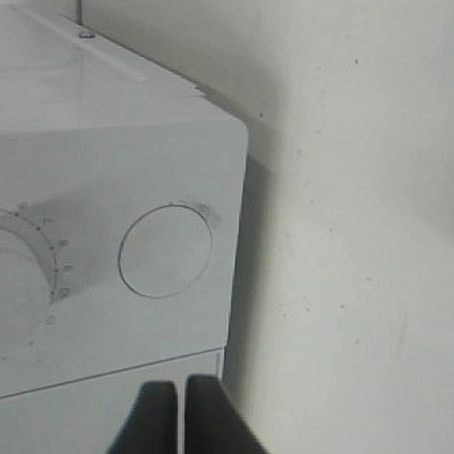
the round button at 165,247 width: 36 millimetres.
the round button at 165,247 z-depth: 229 millimetres.
